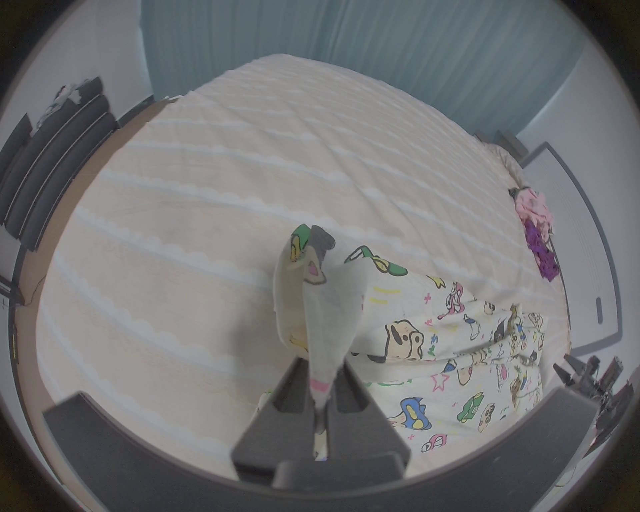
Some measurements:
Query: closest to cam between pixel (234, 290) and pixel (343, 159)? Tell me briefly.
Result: Closer: pixel (234, 290)
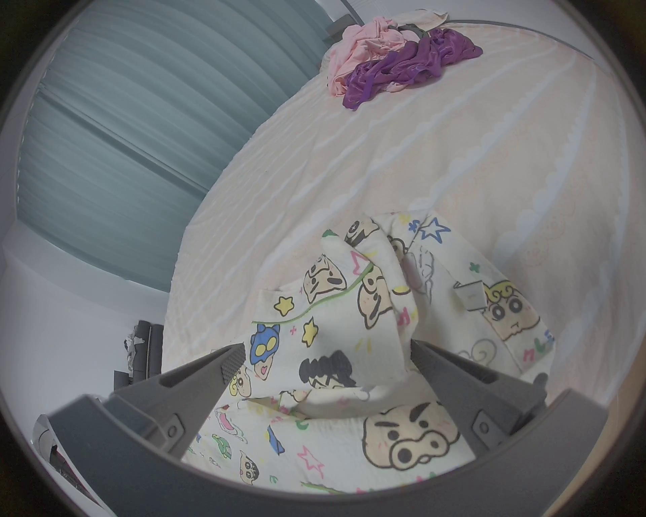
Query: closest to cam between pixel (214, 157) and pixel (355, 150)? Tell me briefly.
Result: Closer: pixel (355, 150)
